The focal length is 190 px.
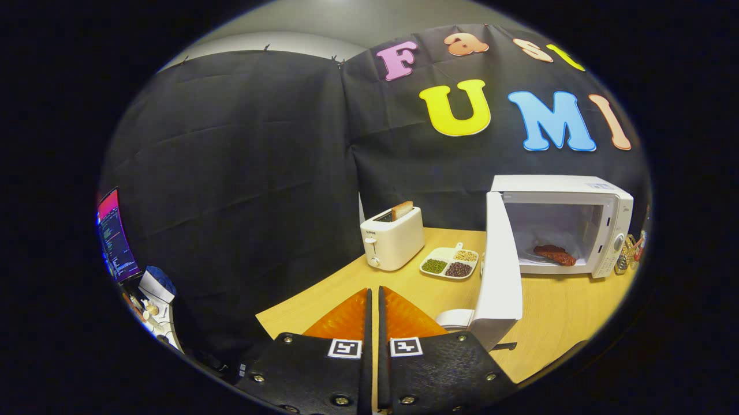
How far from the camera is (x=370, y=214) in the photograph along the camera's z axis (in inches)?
41.16

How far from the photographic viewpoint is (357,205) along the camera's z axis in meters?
0.982

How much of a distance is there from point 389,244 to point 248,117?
0.755 metres

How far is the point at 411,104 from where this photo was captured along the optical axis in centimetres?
72.0

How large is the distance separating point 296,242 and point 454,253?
0.612 meters

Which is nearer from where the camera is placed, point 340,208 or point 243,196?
point 243,196

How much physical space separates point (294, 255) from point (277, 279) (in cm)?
14.6

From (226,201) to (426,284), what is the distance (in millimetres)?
718

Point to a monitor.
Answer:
(115, 236)

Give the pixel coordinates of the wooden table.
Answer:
(554,329)

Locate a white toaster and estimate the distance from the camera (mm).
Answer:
(392, 237), 488 mm

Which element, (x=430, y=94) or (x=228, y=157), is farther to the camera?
(x=430, y=94)

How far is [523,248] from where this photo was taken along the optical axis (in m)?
0.377

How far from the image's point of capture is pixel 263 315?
392 mm

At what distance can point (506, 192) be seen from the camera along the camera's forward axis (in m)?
0.313

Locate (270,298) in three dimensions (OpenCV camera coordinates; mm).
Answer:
(-447, 414, 647)

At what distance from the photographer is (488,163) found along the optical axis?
0.625 m

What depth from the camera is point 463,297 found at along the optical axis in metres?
0.357

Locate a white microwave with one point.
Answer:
(583,225)

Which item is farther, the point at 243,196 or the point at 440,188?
the point at 440,188

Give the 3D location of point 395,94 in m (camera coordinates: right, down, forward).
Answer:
(0.104, -0.678, 0.740)
